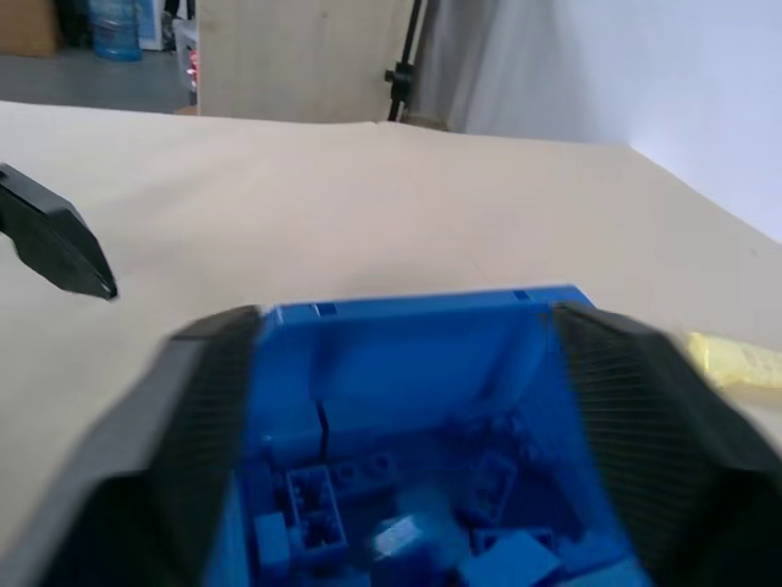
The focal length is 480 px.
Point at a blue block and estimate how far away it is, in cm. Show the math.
Position in the image: (270, 526)
Edge pixels: (258, 548), (288, 544)
Size in the image = √((288 - 258)² + (548 - 544)²) = 30 px
Real size ≈ 1.0 cm
Depth = focal length × real size / size in the image = 480 × 1.0 / 30 = 16.0 cm
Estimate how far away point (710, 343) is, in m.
0.346
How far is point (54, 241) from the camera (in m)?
0.155
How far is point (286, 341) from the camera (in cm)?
17.9
